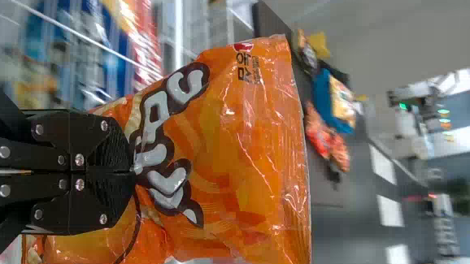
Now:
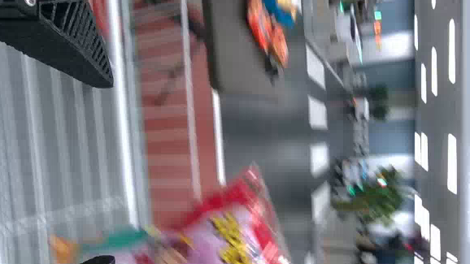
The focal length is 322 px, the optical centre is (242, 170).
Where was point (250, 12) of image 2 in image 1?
[309, 128]
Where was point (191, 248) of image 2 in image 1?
out of view
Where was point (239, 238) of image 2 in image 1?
out of view
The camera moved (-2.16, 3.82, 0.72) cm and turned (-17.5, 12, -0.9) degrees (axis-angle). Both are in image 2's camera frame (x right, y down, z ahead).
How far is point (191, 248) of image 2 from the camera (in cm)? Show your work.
Same point in image 1: out of view, so can't triangulate
Estimated depth ≈ 28.1 cm
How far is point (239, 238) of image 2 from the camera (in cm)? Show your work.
Same point in image 1: out of view, so can't triangulate
Estimated depth ≈ 29.2 cm
